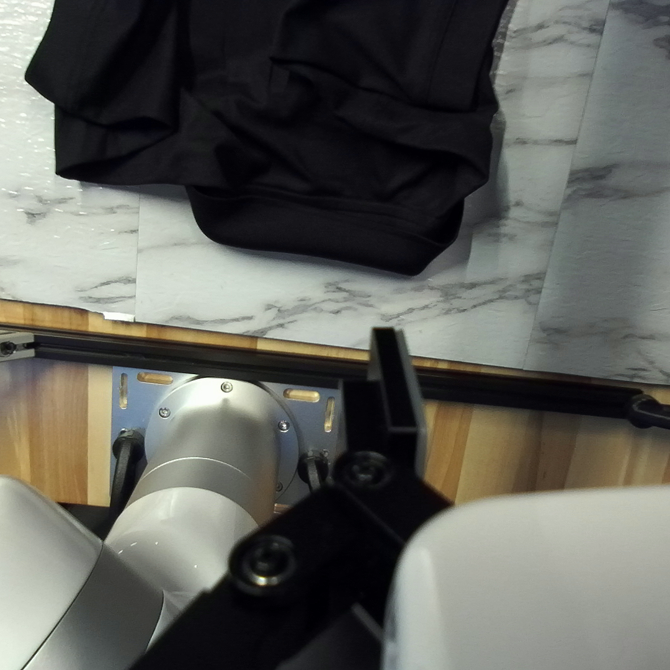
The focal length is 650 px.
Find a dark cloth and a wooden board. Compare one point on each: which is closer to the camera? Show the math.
Dark cloth: pixel (304, 108), depth: about 44.3 cm
Wooden board: pixel (507, 450), depth: about 54.4 cm
Compare the depths: 44.3 < 54.4
Closer to the camera: dark cloth
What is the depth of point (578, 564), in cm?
7.0
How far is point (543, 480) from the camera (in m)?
0.553
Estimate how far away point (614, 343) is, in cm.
50.9
